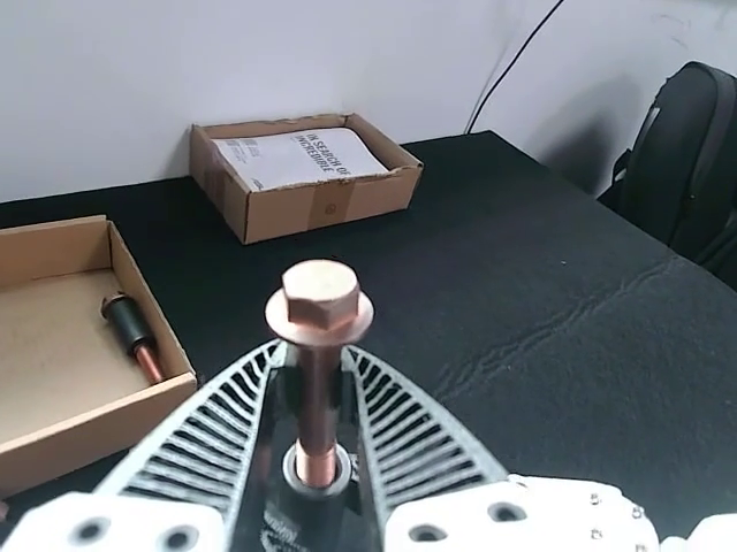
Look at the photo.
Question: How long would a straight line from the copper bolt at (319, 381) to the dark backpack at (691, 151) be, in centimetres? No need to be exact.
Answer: That's roughly 88 centimetres.

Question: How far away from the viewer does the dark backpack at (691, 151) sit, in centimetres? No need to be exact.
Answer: It's 80 centimetres away.

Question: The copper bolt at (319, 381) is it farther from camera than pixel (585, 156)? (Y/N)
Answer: N

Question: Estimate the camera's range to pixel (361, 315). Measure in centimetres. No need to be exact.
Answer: Approximately 11 centimetres.

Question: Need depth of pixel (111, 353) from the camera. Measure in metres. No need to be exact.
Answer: The camera is 0.35 metres from pixel (111, 353).

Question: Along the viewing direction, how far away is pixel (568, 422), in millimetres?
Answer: 382 millimetres or so.

